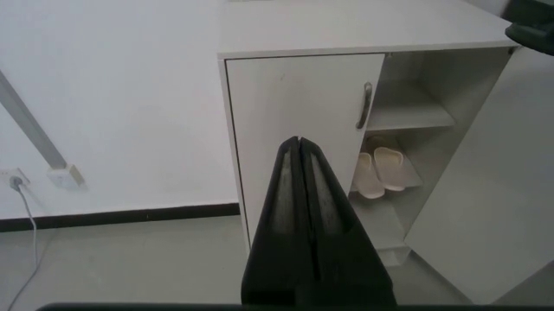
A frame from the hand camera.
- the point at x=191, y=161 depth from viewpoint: 89.7 cm.
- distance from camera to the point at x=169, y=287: 91.5 cm.
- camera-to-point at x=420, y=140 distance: 77.6 cm.
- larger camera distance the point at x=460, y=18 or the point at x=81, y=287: The point at x=81, y=287.
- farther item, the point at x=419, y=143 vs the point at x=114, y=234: The point at x=114, y=234.
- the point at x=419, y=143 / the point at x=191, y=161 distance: 67.7 cm.
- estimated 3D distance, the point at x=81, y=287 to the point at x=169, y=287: 28.7 cm.
